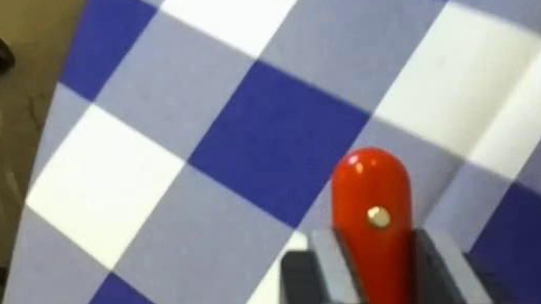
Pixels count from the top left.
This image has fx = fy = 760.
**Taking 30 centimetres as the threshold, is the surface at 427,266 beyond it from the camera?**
nope

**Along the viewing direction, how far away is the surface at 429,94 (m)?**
0.221 metres

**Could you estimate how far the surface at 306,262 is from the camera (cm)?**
15.9 centimetres

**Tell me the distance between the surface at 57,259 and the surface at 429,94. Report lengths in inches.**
5.0 inches

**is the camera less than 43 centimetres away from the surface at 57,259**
yep

